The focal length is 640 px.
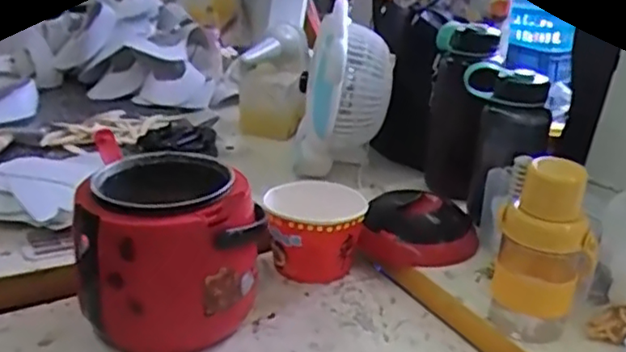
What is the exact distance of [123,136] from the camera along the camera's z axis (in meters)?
1.175

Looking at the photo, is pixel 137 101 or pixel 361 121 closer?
pixel 361 121

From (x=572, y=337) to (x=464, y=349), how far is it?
0.111m

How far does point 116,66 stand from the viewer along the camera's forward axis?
62.61 inches

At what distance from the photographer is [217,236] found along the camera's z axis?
24.48 inches

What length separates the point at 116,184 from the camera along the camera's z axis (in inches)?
28.99

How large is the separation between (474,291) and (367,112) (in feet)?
1.462

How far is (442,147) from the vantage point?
1.028m

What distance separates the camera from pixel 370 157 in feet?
3.841

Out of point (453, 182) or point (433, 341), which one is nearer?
point (433, 341)

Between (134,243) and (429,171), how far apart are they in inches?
22.77

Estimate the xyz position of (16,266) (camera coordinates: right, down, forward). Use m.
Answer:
(-0.367, 0.113, 0.797)

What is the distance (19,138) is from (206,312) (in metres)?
0.714

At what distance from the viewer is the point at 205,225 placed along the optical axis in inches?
24.61

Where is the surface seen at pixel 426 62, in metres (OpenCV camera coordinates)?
(0.207, -0.207, 1.173)

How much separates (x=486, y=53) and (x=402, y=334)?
1.552 ft

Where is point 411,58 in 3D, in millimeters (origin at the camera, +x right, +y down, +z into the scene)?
(176, -211, 1155)

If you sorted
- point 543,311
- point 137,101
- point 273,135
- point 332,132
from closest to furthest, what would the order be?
1. point 543,311
2. point 332,132
3. point 273,135
4. point 137,101

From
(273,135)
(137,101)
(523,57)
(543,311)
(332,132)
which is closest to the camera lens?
(543,311)

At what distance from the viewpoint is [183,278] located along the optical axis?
0.616m

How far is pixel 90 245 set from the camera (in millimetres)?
676

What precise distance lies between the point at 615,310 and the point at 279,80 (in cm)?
81.2
